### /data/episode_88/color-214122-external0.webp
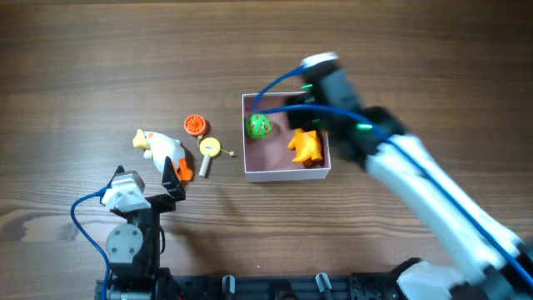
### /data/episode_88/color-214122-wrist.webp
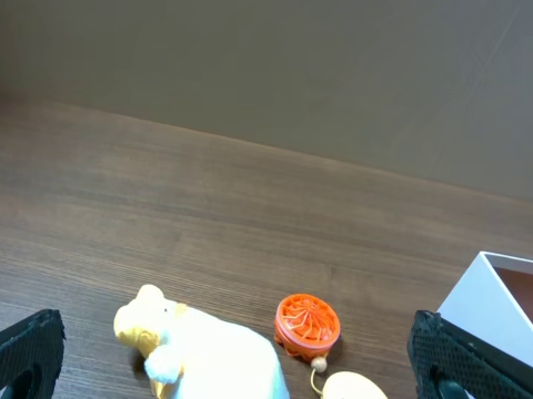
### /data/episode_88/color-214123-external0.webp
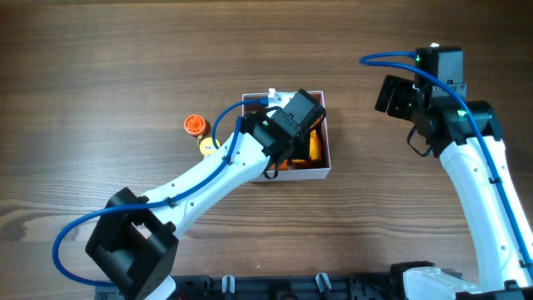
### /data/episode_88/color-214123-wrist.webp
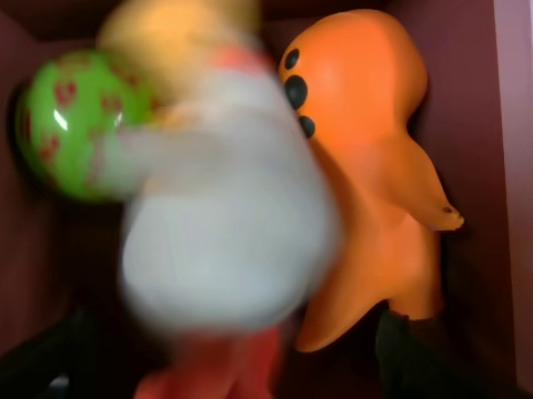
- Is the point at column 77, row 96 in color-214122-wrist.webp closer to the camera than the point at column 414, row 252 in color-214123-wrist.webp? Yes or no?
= no
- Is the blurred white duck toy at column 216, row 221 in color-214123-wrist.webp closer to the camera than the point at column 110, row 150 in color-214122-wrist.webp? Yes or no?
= yes
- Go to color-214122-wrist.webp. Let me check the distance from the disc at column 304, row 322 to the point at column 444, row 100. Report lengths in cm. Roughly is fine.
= 45
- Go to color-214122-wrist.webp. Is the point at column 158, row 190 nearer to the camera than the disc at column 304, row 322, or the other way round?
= disc at column 304, row 322
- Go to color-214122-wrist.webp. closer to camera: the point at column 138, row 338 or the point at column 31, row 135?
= point at column 138, row 338
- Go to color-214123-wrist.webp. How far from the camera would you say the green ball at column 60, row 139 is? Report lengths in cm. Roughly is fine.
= 12
